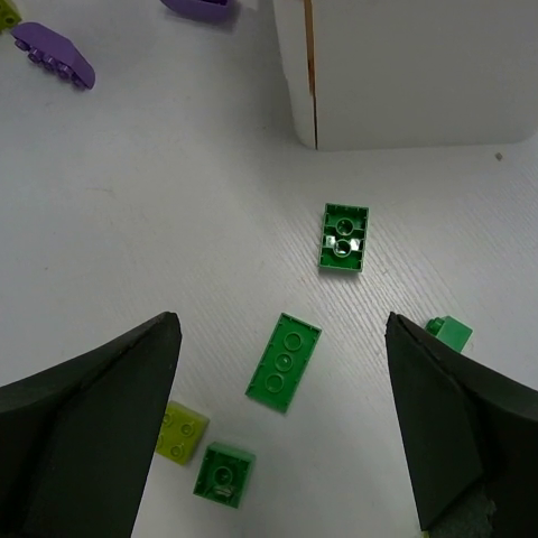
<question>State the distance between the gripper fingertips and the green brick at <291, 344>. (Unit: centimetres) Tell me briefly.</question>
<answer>The distance from the fingertips to the green brick at <291, 344> is 17.4 centimetres.</answer>
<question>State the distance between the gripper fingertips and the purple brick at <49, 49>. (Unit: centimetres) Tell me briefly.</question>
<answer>The distance from the fingertips to the purple brick at <49, 49> is 33.9 centimetres.</answer>
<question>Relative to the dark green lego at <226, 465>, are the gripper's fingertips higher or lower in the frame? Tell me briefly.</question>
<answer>The gripper's fingertips are higher in the frame.</answer>
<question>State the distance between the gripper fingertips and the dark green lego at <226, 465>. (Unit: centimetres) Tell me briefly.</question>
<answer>The distance from the fingertips to the dark green lego at <226, 465> is 18.4 centimetres.</answer>
